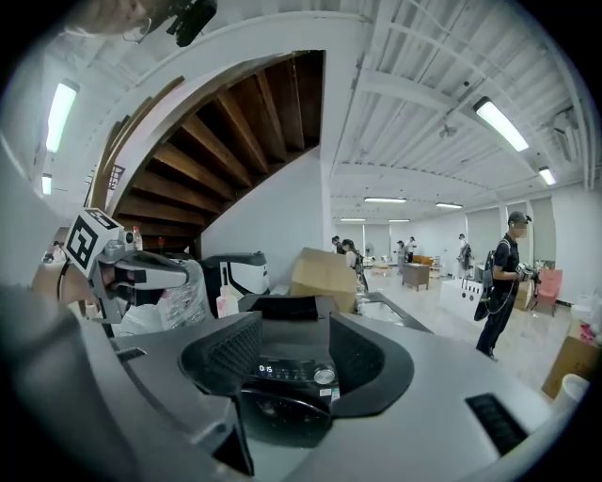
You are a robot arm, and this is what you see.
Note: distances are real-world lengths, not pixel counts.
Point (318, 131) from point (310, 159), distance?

They're about 38.0 centimetres apart.

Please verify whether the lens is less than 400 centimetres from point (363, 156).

yes

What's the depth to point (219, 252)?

It's roughly 184.0 centimetres from the lens.

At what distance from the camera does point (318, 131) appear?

148.2 centimetres from the camera.

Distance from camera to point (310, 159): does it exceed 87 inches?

no

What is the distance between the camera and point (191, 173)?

That's 95.6 centimetres.

